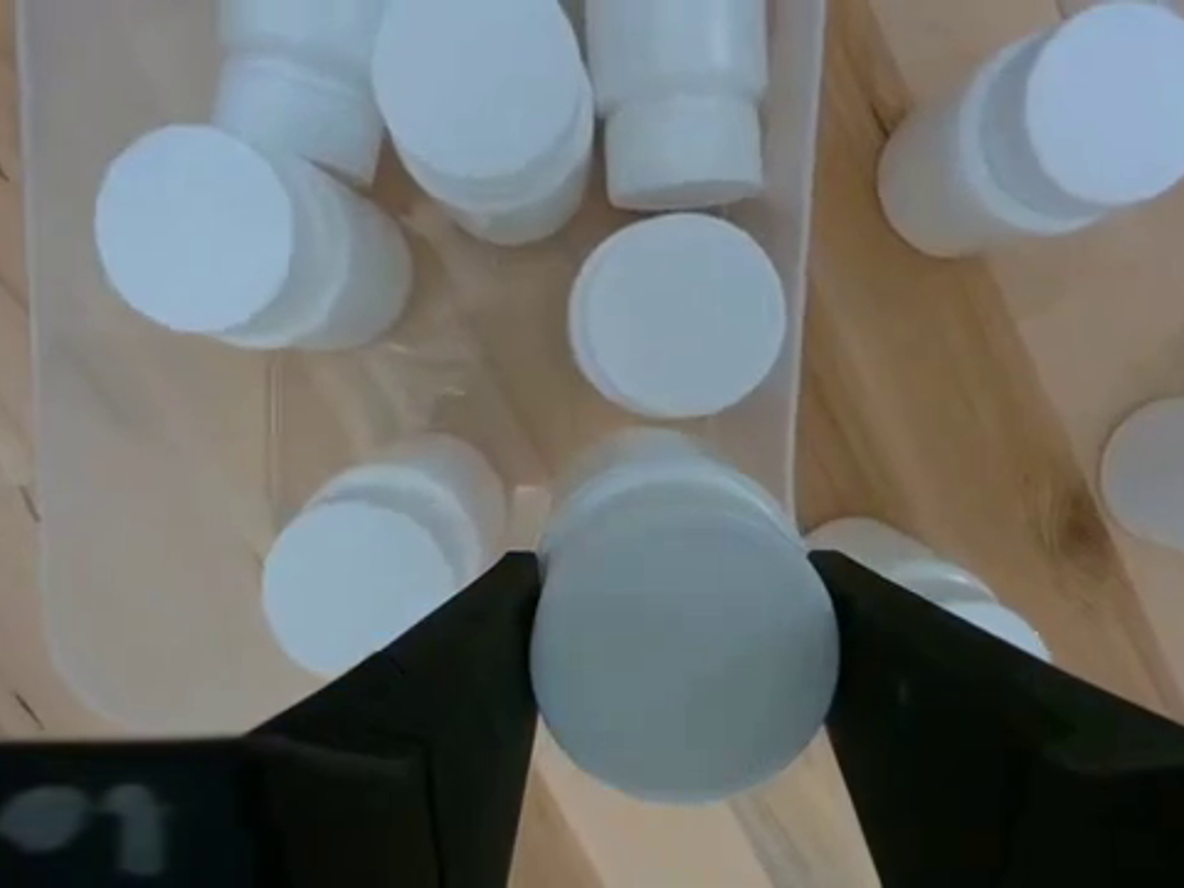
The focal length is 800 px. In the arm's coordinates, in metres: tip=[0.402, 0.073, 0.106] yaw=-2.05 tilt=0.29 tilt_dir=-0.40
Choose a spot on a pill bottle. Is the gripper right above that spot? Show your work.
Pill bottle: pixel (679, 630)
Spot straight below the gripper: (684, 591)
Gap right in the picture ≈ -0.002 m
Gap up in the picture ≈ 0.000 m
Picture right, in the arm's axes = (cos(yaw), sin(yaw)) = (cos(-2.05), sin(-2.05)) = (-0.461, -0.887)
Picture up, in the arm's axes = (-sin(yaw), cos(yaw)) = (0.887, -0.461)
Move = gap right × picture right + gap up × picture up = -0.002 × (-0.461, -0.887) + 0.000 × (0.887, -0.461) = (0.001, 0.002) m
Target = tip + move = (0.402, 0.073) + (0.001, 0.002) = (0.403, 0.075) m
Distance to move = √(0.001² + 0.002²) = 0.002 m
Lined up (within 0.02 m)? 0.002 < 0.02, so yes
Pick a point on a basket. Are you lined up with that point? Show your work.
Basket: pixel (45, 445)
Spot straight below the gripper: (684, 591)
Gap right in the picture ≈ -0.167 m
Gap up in the picture ≈ 0.015 m
Picture right, in the arm's axes = (cos(yaw), sin(yaw)) = (cos(-2.05), sin(-2.05)) = (-0.461, -0.887)
Picture up, in the arm's axes = (-sin(yaw), cos(yaw)) = (0.887, -0.461)
Move = gap right × picture right + gap up × picture up = -0.167 × (-0.461, -0.887) + 0.015 × (0.887, -0.461) = (0.090, 0.141) m
Target = tip + move = (0.402, 0.073) + (0.090, 0.141) = (0.492, 0.214) m
Distance to move = √(0.090² + 0.141²) = 0.167 m
Lined up (within 0.02 m)? 0.167 ≥ 0.02, so no
